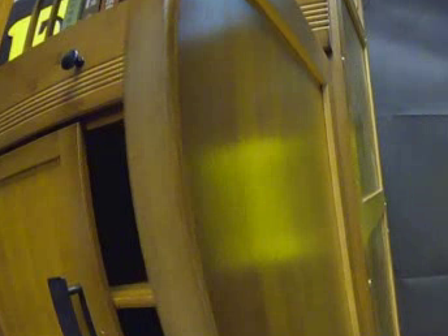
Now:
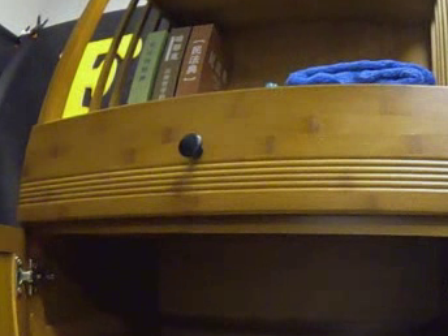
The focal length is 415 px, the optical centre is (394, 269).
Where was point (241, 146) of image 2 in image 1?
[113, 47]
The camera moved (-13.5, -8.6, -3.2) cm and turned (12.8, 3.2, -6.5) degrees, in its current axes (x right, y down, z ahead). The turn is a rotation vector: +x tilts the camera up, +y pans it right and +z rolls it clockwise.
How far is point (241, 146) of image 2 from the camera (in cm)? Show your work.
In image 1: (113, 47)
Lens distortion: too large to triangulate
Estimated depth: about 36.9 cm
